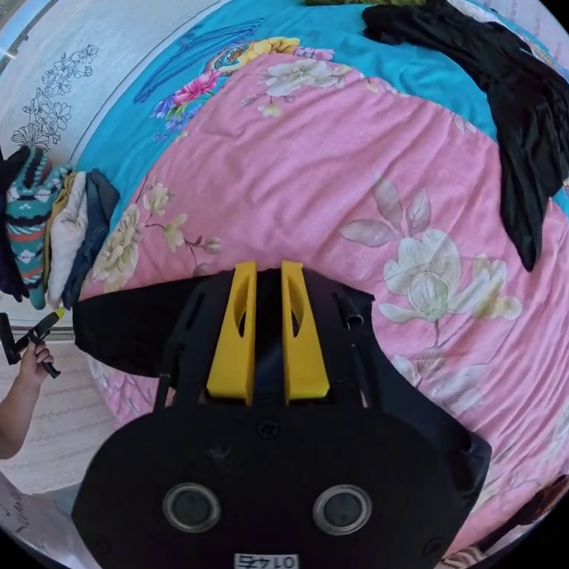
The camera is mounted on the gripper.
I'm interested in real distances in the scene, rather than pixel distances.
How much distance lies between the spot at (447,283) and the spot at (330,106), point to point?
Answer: 274mm
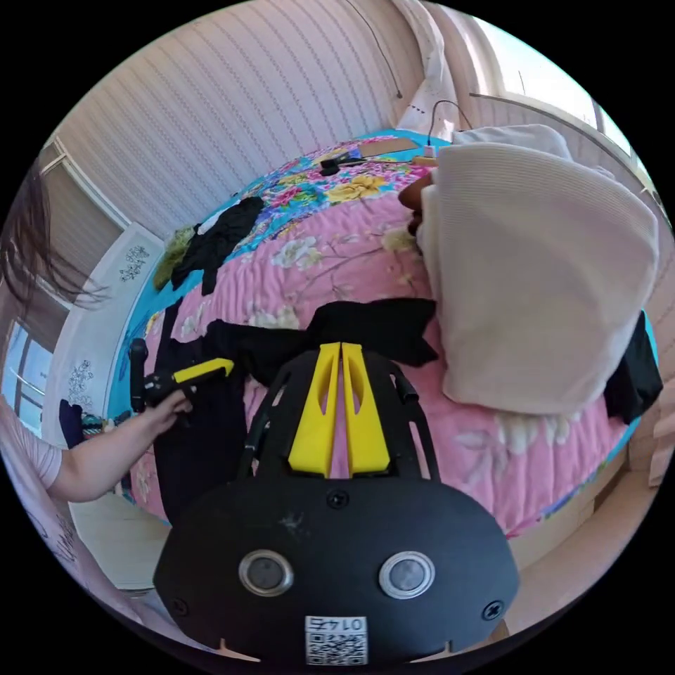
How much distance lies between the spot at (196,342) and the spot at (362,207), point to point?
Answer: 651mm
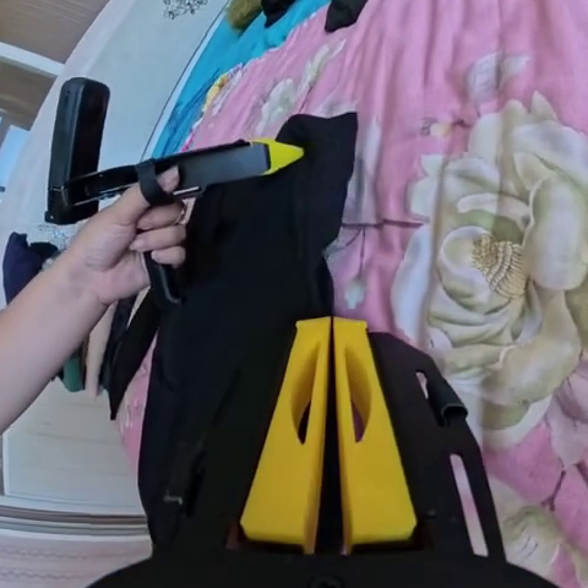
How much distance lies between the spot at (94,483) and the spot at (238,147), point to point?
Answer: 1948mm
